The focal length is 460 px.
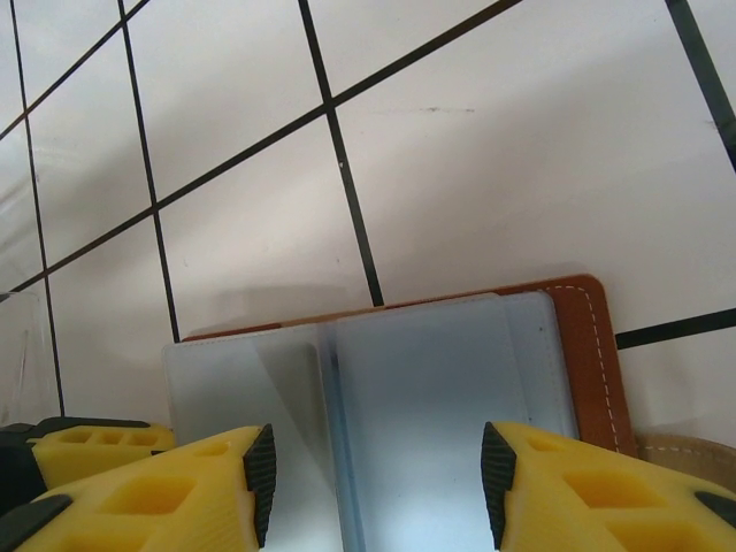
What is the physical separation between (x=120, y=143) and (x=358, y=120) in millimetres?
137

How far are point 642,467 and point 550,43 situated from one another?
4.29 inches

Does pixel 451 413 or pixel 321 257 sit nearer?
pixel 451 413

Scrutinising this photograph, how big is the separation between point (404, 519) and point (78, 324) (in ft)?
0.647

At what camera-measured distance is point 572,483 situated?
69 mm

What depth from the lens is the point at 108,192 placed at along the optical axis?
0.734 feet

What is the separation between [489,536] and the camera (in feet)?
0.383

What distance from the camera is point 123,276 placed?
0.215 m

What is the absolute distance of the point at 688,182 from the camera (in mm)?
107

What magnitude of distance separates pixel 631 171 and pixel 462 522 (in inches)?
3.96

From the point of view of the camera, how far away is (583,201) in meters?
0.118

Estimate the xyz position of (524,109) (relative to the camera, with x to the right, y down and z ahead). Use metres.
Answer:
(0.044, -0.048, 0.126)

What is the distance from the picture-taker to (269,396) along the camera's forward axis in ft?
0.457

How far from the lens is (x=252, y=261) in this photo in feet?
0.573

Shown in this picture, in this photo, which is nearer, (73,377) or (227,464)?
(227,464)

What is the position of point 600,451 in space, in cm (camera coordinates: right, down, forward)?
(3.9, 2.8, 7.5)

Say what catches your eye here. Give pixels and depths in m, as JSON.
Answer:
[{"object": "tan strap", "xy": [679, 454], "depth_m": 0.106}]
